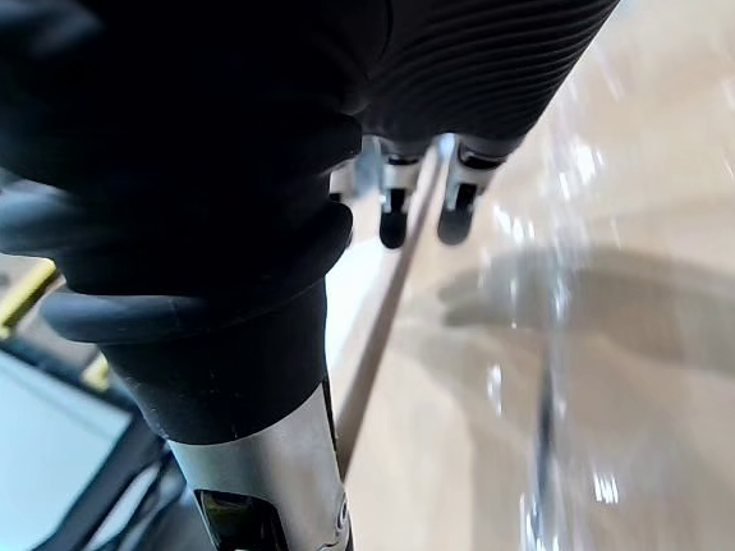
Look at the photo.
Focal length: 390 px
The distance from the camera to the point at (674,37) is 7 inches.
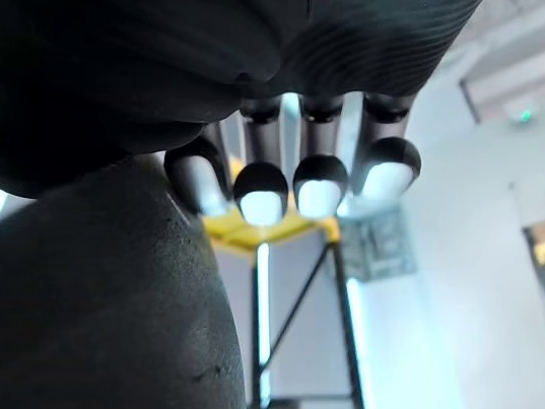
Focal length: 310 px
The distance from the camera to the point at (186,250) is 3 inches.
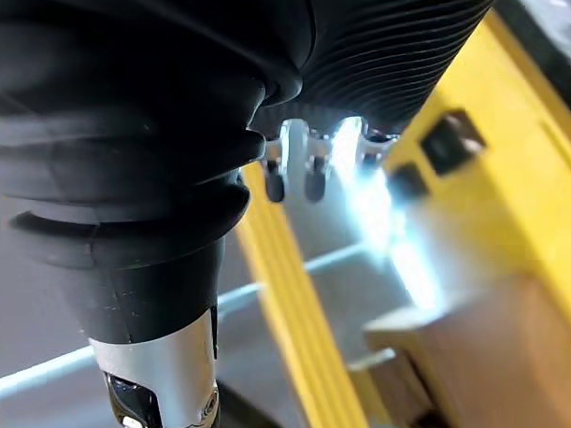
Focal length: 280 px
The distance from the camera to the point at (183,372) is 3 inches.
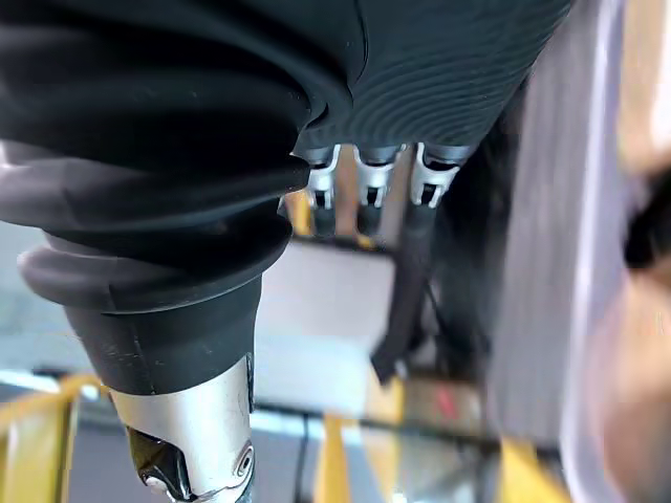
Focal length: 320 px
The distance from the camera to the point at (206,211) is 2 inches.
